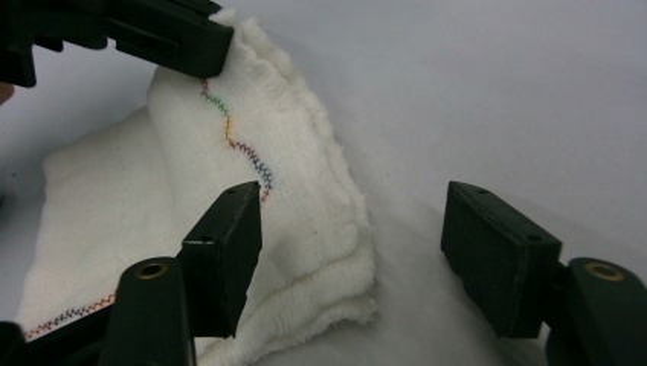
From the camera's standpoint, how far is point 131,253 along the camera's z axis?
127mm

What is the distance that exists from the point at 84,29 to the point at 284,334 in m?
0.119

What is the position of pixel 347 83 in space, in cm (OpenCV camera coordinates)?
(1.2, -4.8, 16.0)

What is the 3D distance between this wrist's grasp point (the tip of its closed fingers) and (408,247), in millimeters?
26

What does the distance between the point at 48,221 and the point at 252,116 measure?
12.4 cm

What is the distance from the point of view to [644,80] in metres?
0.118

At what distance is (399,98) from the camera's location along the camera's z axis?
146mm

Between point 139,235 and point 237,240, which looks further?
point 139,235

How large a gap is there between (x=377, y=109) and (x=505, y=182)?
60mm

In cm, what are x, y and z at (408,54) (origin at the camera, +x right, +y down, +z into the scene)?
(4.1, -6.1, 15.8)

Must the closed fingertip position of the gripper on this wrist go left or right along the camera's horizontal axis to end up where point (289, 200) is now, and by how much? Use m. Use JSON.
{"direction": "left", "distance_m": 0.019}

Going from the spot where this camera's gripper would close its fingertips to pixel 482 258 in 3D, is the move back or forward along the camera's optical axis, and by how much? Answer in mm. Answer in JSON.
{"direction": "back", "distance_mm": 41}

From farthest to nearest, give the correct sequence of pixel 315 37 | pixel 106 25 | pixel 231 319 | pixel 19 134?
1. pixel 19 134
2. pixel 315 37
3. pixel 106 25
4. pixel 231 319

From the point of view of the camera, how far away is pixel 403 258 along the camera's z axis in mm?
112

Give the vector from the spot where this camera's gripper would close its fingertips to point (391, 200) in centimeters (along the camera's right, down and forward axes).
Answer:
(1.7, 0.0, 1.1)

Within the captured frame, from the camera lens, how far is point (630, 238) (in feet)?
0.315

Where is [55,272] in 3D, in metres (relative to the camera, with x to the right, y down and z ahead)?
(-0.112, 0.037, 0.138)

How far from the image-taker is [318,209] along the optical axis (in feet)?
0.320

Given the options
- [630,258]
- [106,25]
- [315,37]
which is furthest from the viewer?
[315,37]

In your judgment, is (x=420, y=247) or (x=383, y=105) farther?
(x=383, y=105)

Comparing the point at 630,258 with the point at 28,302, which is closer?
the point at 630,258

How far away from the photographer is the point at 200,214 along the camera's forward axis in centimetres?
11.2

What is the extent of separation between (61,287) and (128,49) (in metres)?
0.095

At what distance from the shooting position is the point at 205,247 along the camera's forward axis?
0.209 ft

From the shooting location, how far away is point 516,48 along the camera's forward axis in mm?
141

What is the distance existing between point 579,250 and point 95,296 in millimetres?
159

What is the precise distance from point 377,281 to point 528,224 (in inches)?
2.22
